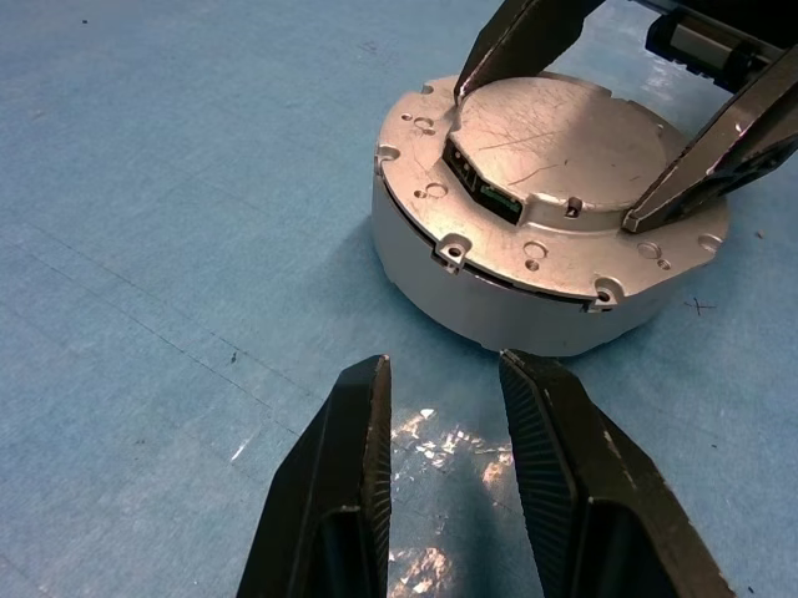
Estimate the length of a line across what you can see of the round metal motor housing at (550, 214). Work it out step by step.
Real size ≈ 9.2 cm
Endpoints: (372, 214), (727, 214)
Size in pixels = 727 - 372 = 355 px
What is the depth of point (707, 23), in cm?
13.6
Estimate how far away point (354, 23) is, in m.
0.258
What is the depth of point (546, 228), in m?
0.114
